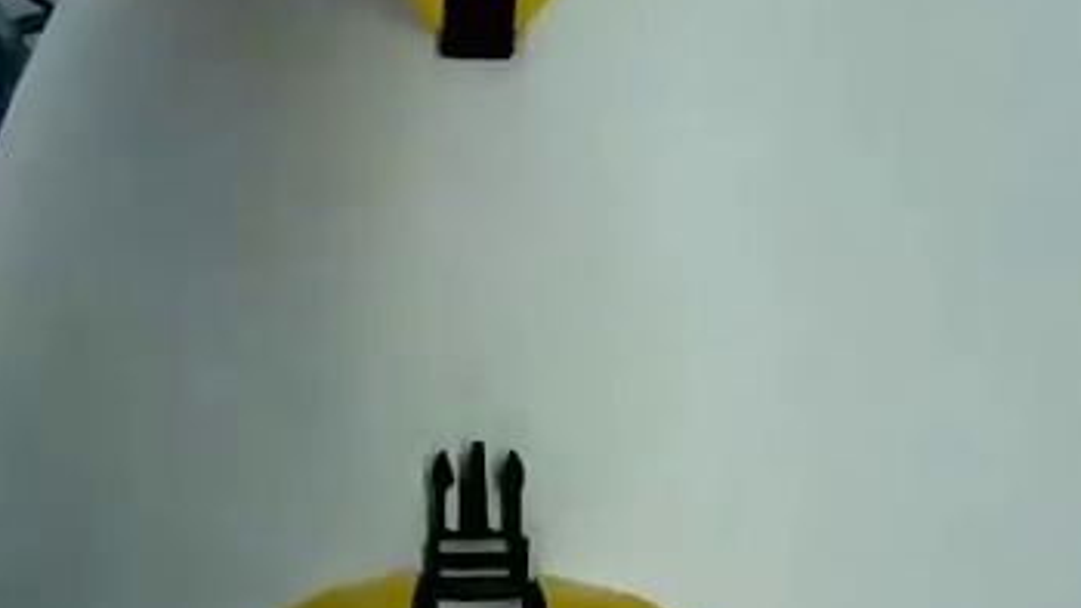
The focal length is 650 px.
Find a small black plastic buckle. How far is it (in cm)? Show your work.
Position in the image: (474, 560)
Endpoints: (427, 521), (520, 521)
Size in pixels = 520 - 427 = 93 px
Physical size ~ 1.9 cm
Distance = focal length * physical size / size in pixels = 650 * 1.9 / 93 = 13.3 cm
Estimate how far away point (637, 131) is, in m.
0.167
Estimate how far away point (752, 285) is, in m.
0.152
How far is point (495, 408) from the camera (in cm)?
14.1
